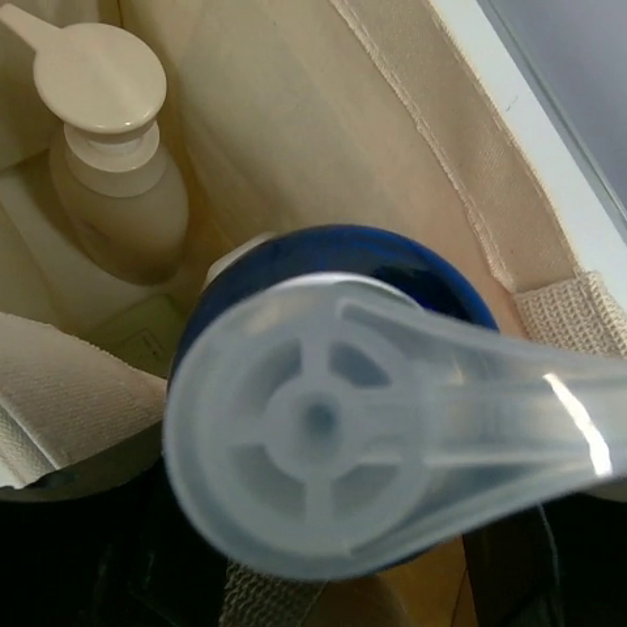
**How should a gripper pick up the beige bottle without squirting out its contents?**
Grip it around the sides of its body and avoid pressing down on the pump head.

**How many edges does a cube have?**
12 edges

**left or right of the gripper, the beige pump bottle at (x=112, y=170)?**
Left

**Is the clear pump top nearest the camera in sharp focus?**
No, it looks slightly blurry because it is so close to the camera.

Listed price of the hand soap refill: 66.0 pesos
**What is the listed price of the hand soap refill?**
66.0 pesos

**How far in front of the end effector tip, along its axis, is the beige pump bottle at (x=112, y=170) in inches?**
5 in

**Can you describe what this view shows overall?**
The camera looks down into a cream fabric bag or bin holding pump bottles. A blue bottle with a translucent pump top is right in front of the camera, and a smaller beige pump bottle is at the upper left. Dark shapes, probably parts of the gripper, show along the bottom edge.

